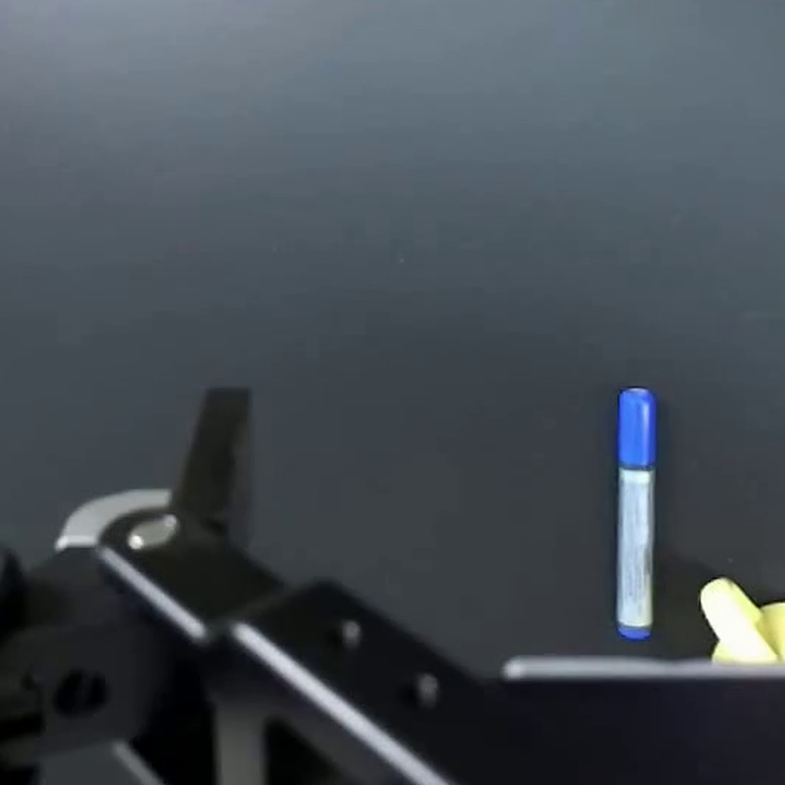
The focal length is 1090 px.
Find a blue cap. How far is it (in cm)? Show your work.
Position in the image: (634, 400)
Edges: (636, 388), (636, 467)
Apparent span = 467 − 388 = 79 px
Actual span ≈ 4.0 cm
Distance from the camera = focal length × actual span ÷ apparent span = 1090 × 4.0 ÷ 79 = 55.2 cm
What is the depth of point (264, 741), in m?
0.10
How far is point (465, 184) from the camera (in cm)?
56.3
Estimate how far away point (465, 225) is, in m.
0.57
